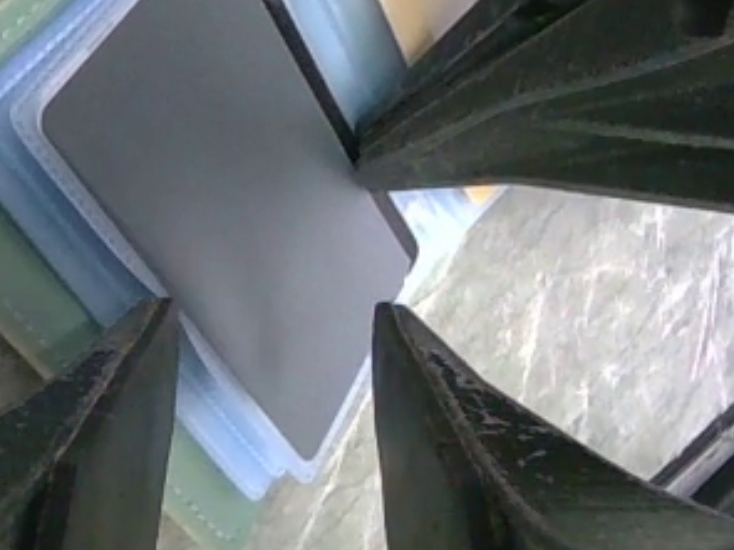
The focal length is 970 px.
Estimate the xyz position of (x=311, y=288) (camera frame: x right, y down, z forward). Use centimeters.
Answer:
(-1.1, 0.2, 18.0)

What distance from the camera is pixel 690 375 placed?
329mm

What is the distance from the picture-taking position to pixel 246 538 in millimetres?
194

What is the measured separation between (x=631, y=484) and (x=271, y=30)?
0.11 m

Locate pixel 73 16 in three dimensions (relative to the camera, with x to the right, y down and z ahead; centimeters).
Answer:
(-4.3, -3.8, 13.8)

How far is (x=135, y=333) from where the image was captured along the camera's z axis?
130 mm

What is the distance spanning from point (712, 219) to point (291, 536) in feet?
0.60

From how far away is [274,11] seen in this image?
164 mm

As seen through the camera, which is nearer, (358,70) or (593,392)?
(358,70)

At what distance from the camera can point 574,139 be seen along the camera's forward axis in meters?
0.17

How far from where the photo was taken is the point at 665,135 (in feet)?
0.51

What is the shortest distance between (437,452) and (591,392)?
0.625 feet

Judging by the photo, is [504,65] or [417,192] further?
[417,192]

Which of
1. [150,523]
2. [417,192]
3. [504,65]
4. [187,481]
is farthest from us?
[417,192]

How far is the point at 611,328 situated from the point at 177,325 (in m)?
0.17

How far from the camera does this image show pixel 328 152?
18.0 cm

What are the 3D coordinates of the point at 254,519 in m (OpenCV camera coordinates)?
(-0.023, 0.048, 0.194)

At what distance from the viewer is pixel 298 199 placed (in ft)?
0.57

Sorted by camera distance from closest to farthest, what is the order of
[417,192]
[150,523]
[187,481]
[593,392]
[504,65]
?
[150,523]
[504,65]
[187,481]
[417,192]
[593,392]

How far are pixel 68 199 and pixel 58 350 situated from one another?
2.5 cm

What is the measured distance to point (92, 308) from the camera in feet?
0.48

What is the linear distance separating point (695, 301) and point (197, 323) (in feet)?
0.69
